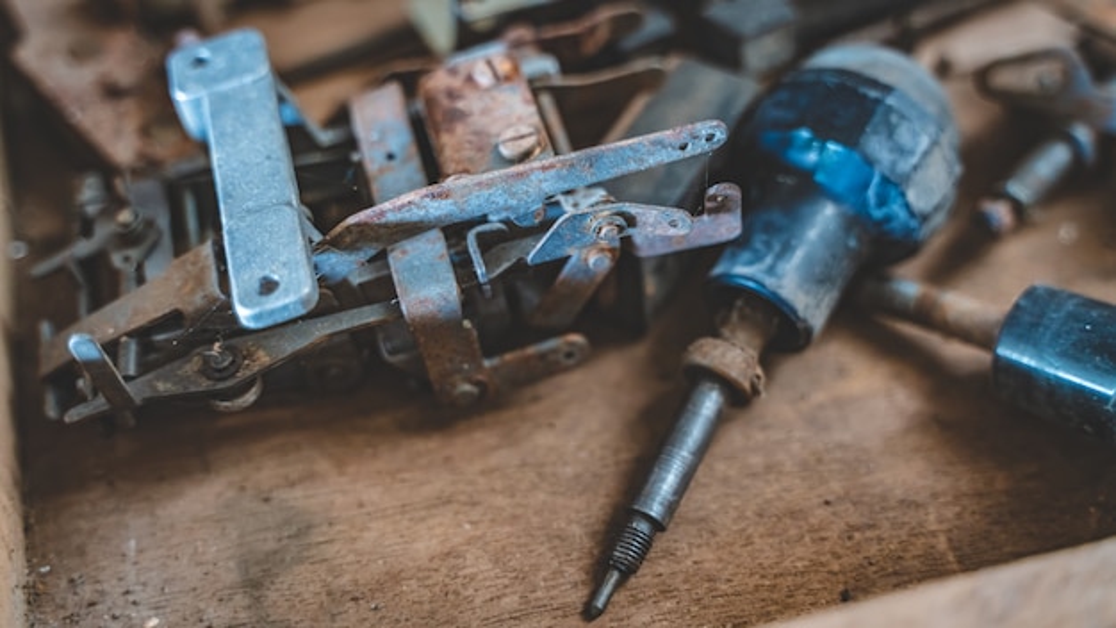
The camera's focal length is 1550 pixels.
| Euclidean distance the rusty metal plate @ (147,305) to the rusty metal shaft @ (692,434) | 11.0 cm |
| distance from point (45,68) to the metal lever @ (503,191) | 14.5 cm |
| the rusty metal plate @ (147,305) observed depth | 30.3 cm |
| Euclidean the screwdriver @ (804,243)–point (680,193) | 2.8 cm |
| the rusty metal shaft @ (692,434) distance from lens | 30.6 cm |
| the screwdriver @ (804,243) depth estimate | 31.4 cm |
